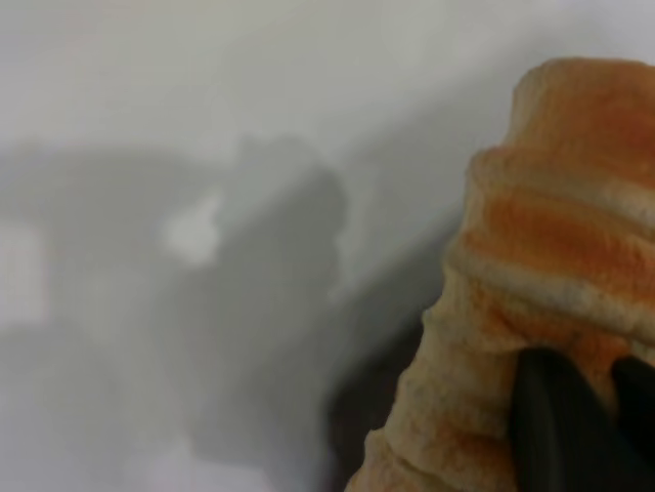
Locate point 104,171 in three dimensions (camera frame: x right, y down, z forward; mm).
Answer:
(-100, -36, 276)

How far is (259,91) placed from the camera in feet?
0.979

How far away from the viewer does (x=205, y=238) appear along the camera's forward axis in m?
0.292

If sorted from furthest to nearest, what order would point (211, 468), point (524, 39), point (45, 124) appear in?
point (524, 39)
point (211, 468)
point (45, 124)

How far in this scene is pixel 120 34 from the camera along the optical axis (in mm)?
276

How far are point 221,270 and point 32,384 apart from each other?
3.66 inches

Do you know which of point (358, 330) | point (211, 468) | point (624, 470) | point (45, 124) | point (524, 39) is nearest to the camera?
point (624, 470)

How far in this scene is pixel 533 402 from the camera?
0.400ft

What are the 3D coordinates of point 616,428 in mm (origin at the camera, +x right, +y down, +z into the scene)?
(43, 27, 96)

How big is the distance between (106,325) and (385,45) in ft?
0.626

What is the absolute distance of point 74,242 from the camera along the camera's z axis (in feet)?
0.895

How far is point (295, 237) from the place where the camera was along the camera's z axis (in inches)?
12.09

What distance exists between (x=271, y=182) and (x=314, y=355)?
88mm

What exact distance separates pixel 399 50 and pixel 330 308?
136mm

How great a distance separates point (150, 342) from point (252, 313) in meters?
0.048

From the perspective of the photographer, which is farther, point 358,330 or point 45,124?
point 358,330

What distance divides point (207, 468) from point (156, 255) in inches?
4.06

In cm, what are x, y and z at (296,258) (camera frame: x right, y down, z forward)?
(-1.9, 0.2, 30.8)

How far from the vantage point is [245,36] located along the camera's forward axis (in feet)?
0.968

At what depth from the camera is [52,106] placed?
268 millimetres

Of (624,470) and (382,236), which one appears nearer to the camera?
(624,470)

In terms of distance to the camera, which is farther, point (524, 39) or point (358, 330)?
point (524, 39)

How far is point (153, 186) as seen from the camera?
0.929 feet
